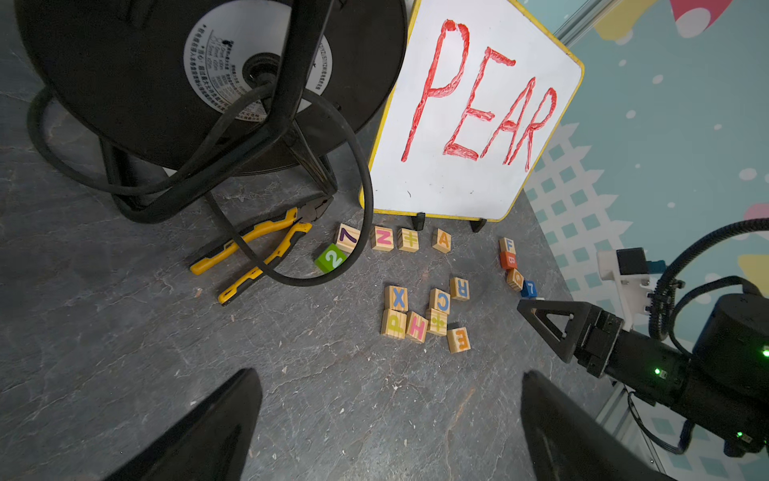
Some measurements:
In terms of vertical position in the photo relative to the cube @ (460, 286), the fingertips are further down.
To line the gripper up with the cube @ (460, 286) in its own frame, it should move 11.8 cm to the right and 17.9 cm down.
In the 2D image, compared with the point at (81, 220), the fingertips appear lower.
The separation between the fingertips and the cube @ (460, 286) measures 36.0 cm.
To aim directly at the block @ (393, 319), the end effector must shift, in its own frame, down.
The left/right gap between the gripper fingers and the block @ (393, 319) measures 0.8 cm to the right.
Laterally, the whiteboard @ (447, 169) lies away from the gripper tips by 9.0 cm to the right.
